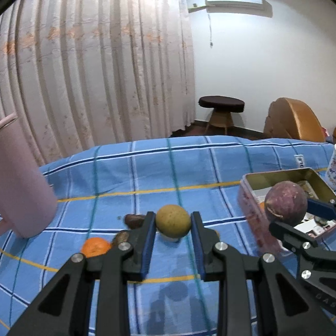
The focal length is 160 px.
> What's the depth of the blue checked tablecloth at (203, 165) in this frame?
roughly 0.291 meters
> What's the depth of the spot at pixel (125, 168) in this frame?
roughly 0.295 meters
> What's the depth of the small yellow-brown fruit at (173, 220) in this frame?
roughly 0.104 meters
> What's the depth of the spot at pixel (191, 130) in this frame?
roughly 2.274 meters
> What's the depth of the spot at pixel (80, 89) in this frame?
roughly 0.803 meters
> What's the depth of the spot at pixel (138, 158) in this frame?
roughly 0.299 meters
